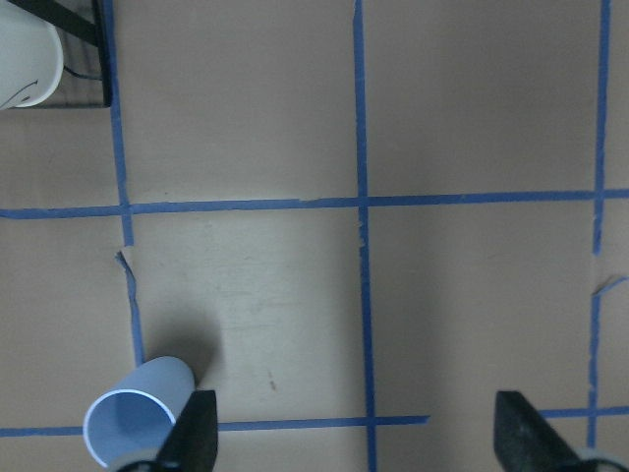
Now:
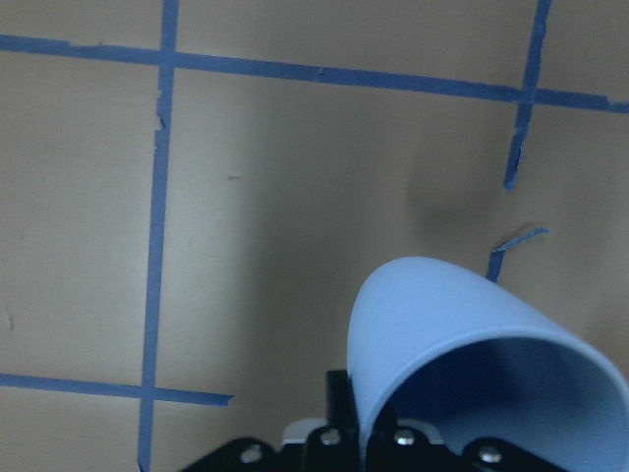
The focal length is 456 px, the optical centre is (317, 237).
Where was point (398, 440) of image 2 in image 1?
on the gripper
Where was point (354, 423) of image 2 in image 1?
on the gripper
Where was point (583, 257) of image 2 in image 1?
out of view
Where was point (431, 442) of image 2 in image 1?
on the gripper
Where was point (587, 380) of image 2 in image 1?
out of view
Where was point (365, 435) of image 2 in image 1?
on the gripper
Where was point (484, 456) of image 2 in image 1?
on the gripper
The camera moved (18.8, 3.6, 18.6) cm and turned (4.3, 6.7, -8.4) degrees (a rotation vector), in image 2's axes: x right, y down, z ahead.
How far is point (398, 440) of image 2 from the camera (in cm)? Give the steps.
Match in image 1: it moves with the camera, so can't triangulate
Depth by eye ≈ 11.2 cm
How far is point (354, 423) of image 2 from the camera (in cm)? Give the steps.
Match in image 1: it moves with the camera, so can't triangulate
Depth by eye ≈ 12.4 cm
